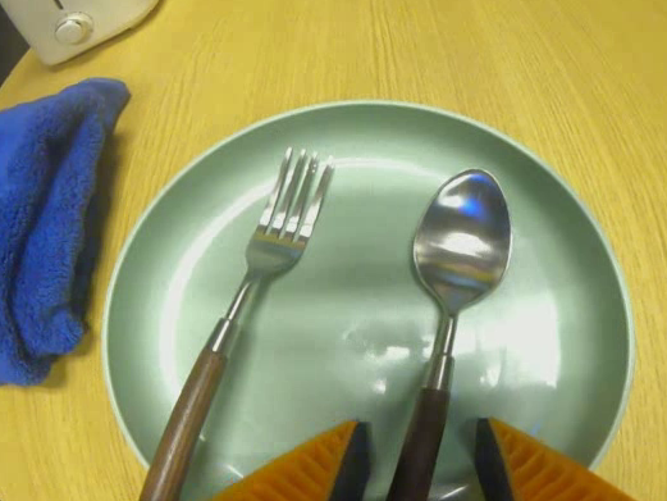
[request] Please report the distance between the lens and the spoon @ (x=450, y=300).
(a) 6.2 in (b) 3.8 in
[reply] (a)
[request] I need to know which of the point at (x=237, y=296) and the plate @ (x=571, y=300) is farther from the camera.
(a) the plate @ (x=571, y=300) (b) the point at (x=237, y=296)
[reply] (b)
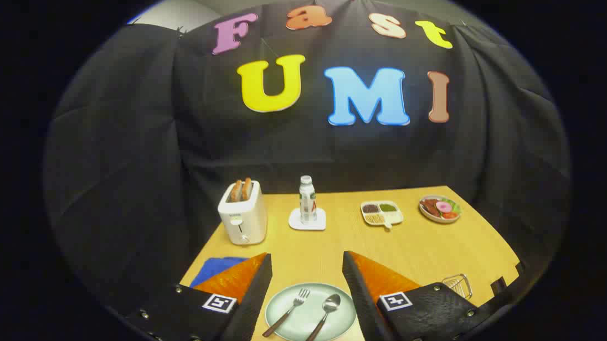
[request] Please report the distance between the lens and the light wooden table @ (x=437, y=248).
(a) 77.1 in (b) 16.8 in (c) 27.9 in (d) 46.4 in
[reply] (b)
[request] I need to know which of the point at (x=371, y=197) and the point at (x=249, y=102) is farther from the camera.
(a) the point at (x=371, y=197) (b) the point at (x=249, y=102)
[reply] (a)
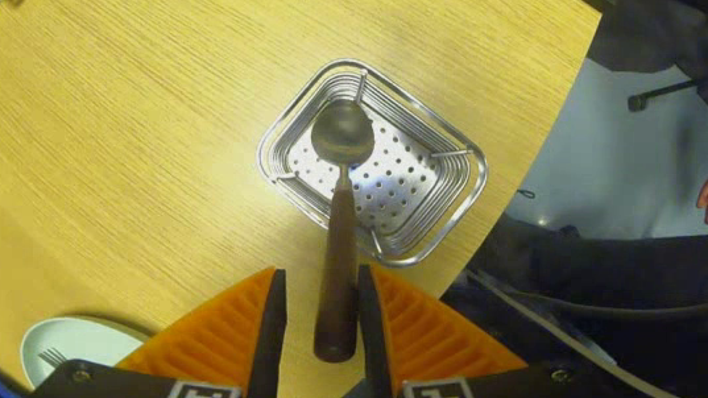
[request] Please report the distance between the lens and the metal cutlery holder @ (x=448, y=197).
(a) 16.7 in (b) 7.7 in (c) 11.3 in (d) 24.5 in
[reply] (c)
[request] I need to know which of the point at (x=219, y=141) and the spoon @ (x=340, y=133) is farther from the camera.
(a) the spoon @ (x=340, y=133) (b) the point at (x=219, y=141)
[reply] (b)
